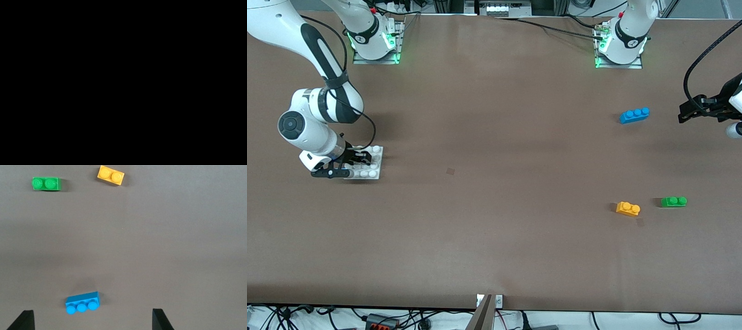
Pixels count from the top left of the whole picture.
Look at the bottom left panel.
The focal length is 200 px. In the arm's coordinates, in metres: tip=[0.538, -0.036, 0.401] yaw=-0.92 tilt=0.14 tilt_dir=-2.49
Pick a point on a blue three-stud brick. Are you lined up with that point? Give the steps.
Blue three-stud brick: pixel (82, 303)
Spot straight below the gripper: (102, 226)
Offset right in the picture ≈ -0.064 m
Offset up in the picture ≈ -0.211 m
Picture right, in the arm's axes = (cos(yaw), sin(yaw)) = (cos(-0.92), sin(-0.92)) = (0.606, -0.796)
Picture up, in the arm's axes = (-sin(yaw), cos(yaw)) = (0.796, 0.606)
Move = offset right × picture right + offset up × picture up = -0.064 × (0.606, -0.796) + (-0.211) × (0.796, 0.606) = (-0.207, -0.077) m
Goal = tip + move = (0.538, -0.036) + (-0.207, -0.077) = (0.331, -0.113) m
Length of the move = √((-0.207)² + (-0.077)²) = 0.221 m
Lined up (within 0.02 m)? 0.221 ≥ 0.02, so no
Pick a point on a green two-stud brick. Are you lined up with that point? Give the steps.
Green two-stud brick: pixel (47, 184)
Spot straight below the gripper: (102, 226)
Offset right in the picture ≈ -0.132 m
Offset up in the picture ≈ 0.117 m
Picture right, in the arm's axes = (cos(yaw), sin(yaw)) = (cos(-0.92), sin(-0.92)) = (0.606, -0.796)
Picture up, in the arm's axes = (-sin(yaw), cos(yaw)) = (0.796, 0.606)
Move = offset right × picture right + offset up × picture up = -0.132 × (0.606, -0.796) + 0.117 × (0.796, 0.606) = (0.013, 0.176) m
Goal = tip + move = (0.538, -0.036) + (0.013, 0.176) = (0.551, 0.140) m
Length of the move = √(0.013² + 0.176²) = 0.176 m
Lined up (within 0.02 m)? 0.176 ≥ 0.02, so no
